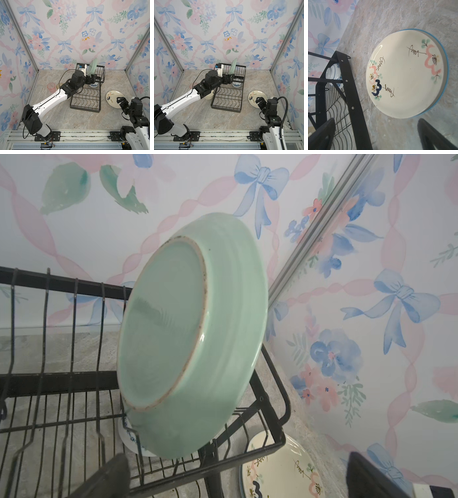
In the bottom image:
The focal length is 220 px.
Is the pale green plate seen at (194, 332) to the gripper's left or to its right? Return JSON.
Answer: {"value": "left"}
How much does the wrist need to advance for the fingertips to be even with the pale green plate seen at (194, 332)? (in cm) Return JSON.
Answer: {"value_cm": 7.0}
